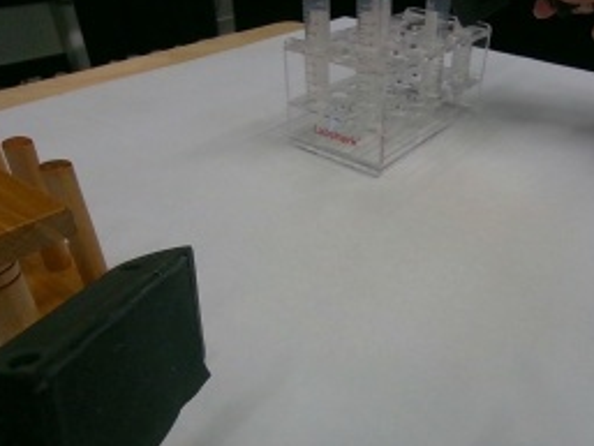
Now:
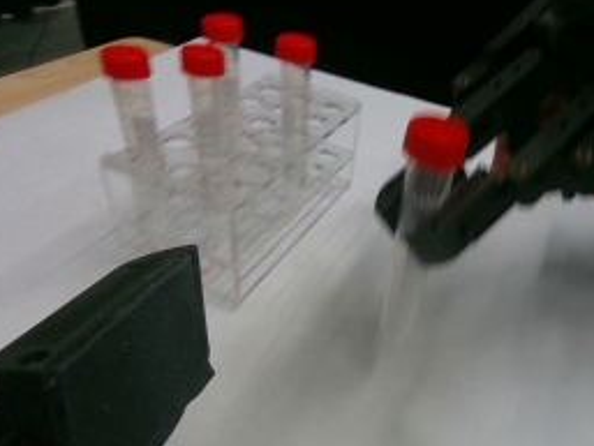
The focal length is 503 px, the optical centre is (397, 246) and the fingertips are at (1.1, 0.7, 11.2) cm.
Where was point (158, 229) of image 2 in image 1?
[320, 110]
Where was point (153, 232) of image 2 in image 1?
[317, 110]
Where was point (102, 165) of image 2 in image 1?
[284, 45]
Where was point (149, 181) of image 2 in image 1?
[318, 60]
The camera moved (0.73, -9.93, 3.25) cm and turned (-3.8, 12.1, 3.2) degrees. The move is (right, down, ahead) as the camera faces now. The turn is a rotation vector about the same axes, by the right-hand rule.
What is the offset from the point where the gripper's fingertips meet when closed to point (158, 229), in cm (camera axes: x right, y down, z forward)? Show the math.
Match in image 1: (320, 110)
Lens distortion: small
Without the rotation = (320, 110) rotated by (3.8, -12.1, -3.2) degrees = (194, 72)
Parallax in y = 72 - 229 = -157 px
Pixels from centre = 72 - 246 = -174 px
Depth = (focal length * move down - pixels from centre * move ahead) / parallax = (503 * (-9.93) - (-174) * 3.25) / (-157) = (-4994.79 - (-565.5)) / (-157) = -4429.29 / (-157) = 28.2 cm
Right of the camera = (x - centre x) * depth / focal length = (158 - 397) * 28.2 / 503 = -13.4 cm
Down from the camera = (y - centre y) * depth / focal length = (229 - 246) * 28.2 / 503 = -1.0 cm
From the fingertips = (right, down, depth) - fingertips = (-13.4, -1.0, 28.2) - (1.1, 0.7, 11.2) = (-14.5, -1.7, 17.0) cm
If I closed now, would that point be between the fingertips? no
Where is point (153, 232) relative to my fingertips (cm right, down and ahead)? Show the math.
Match in image 1: (317, 110)
Lens distortion: small
Without the rotation = (317, 110) rotated by (3.8, -12.1, -3.2) degrees = (190, 72)
Parallax in y = 72 - 232 = -160 px
Pixels from centre = 72 - 246 = -174 px
Depth = (focal length * move down - pixels from centre * move ahead) / parallax = (503 * (-9.93) - (-174) * 3.25) / (-160) = (-4994.79 - (-565.5)) / (-160) = -4429.29 / (-160) = 27.7 cm
Right of the camera = (x - centre x) * depth / focal length = (153 - 397) * 27.7 / 503 = -13.4 cm
Down from the camera = (y - centre y) * depth / focal length = (232 - 246) * 27.7 / 503 = -0.8 cm
From the fingertips = (right, down, depth) - fingertips = (-13.4, -0.8, 27.7) - (1.1, 0.7, 11.2) = (-14.5, -1.5, 16.5) cm
If I closed now, would that point be between the fingertips? no
